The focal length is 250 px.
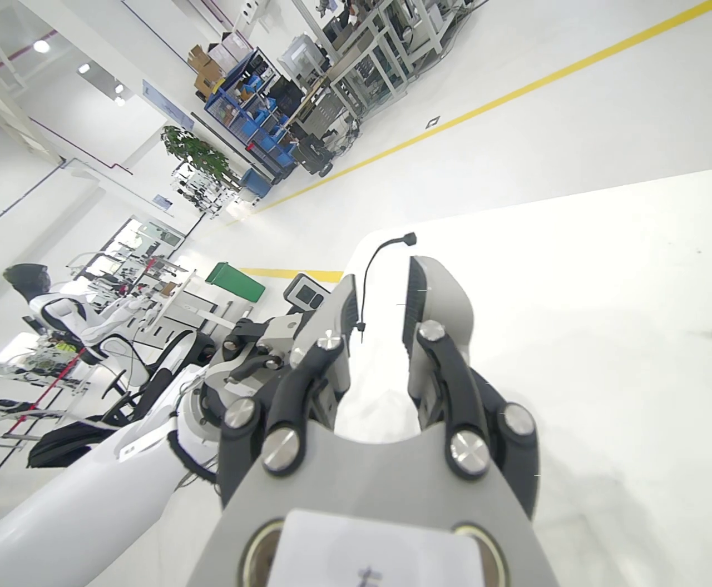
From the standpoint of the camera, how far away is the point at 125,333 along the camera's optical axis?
2096mm

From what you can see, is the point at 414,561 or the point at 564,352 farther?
the point at 564,352

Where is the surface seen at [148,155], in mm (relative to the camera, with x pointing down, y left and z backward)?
(-2463, 4735, -5122)

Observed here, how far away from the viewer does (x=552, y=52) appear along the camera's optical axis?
168.9cm

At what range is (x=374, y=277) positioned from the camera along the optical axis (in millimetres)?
507

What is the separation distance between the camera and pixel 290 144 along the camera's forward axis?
14.743 feet

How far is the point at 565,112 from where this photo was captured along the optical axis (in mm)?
1342

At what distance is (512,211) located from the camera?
0.384 m

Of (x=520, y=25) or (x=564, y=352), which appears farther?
(x=520, y=25)

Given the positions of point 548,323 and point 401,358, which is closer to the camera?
point 548,323

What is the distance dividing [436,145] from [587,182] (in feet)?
4.013

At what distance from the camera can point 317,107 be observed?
3676mm

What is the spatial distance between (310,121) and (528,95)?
3060mm

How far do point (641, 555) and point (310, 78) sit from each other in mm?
4707

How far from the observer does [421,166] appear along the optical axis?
199.2 cm

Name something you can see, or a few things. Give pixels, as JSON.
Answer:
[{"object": "zip tie", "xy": [366, 280]}]

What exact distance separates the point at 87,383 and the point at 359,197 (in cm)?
471.4

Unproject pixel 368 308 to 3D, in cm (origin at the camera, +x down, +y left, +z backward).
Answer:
(6.3, 1.7, -46.5)
